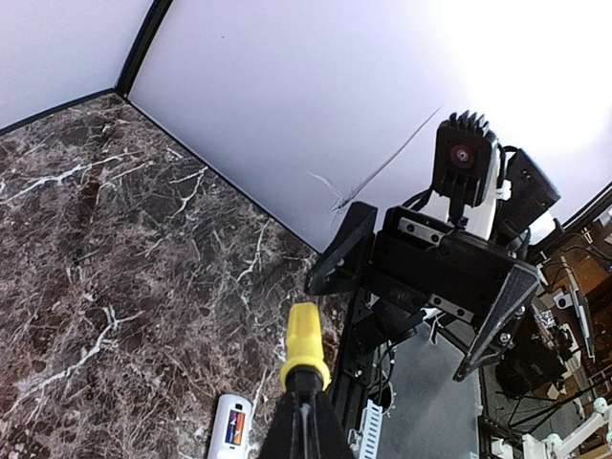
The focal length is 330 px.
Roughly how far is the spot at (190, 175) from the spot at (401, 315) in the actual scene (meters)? roughly 0.47 meters
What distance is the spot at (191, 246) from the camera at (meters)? Looks like 0.52 meters.
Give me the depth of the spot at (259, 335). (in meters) 0.49 meters, roughly.
